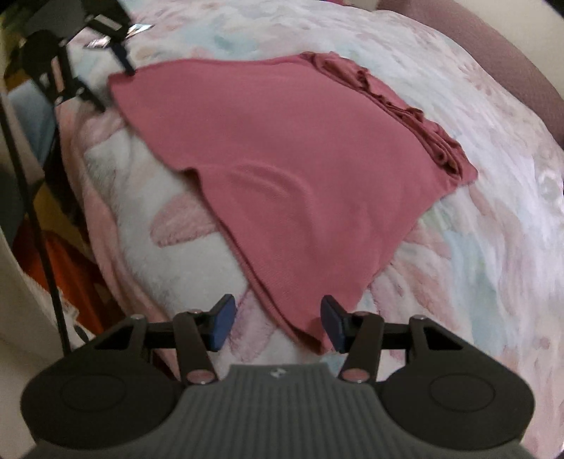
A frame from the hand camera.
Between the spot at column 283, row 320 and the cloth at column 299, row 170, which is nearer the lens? The spot at column 283, row 320 is nearer.
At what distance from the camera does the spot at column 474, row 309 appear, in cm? Estimated at 24.8 centimetres.
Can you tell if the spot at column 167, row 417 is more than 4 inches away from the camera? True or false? False.
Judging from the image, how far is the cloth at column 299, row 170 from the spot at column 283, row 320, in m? Somewhere around 0.146 metres.
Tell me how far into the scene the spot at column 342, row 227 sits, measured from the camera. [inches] The spot at column 342, row 227 sits about 9.5 inches away.
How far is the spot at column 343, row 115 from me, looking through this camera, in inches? About 13.2 inches from the camera.
